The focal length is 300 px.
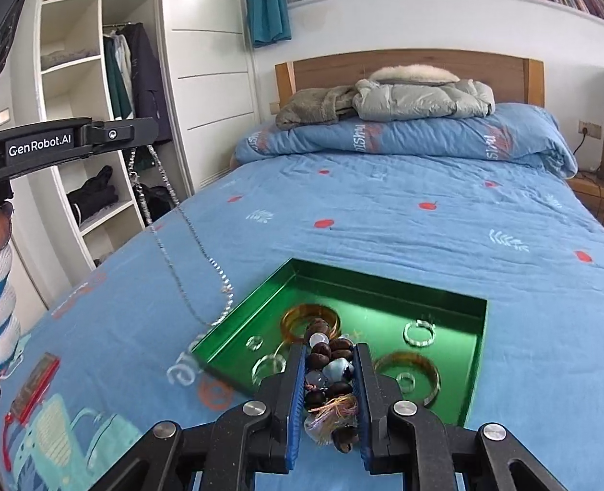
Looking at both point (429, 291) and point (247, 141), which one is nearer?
point (429, 291)

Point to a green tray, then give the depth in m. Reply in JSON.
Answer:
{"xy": [476, 360], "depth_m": 0.248}

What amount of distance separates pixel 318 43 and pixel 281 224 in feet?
4.735

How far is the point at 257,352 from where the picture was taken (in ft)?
1.117

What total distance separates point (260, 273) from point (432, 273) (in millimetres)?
282

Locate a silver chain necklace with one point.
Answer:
(188, 254)

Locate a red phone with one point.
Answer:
[32,393]

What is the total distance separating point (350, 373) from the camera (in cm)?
10.3

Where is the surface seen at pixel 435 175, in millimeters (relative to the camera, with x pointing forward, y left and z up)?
(840, -409, 227)

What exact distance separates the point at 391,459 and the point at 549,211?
2.664 ft

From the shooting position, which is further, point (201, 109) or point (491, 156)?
point (201, 109)

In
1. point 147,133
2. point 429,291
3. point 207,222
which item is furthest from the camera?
point 207,222

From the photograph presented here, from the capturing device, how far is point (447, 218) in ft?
1.896

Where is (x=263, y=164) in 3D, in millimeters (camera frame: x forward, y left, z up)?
(1251, 170, 351)

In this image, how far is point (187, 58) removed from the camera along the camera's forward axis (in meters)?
1.273

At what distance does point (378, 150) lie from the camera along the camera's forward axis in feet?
3.709

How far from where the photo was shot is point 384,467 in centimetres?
5.5

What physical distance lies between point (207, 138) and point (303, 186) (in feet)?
3.106

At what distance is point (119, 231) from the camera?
1423mm

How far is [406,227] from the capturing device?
56.5cm
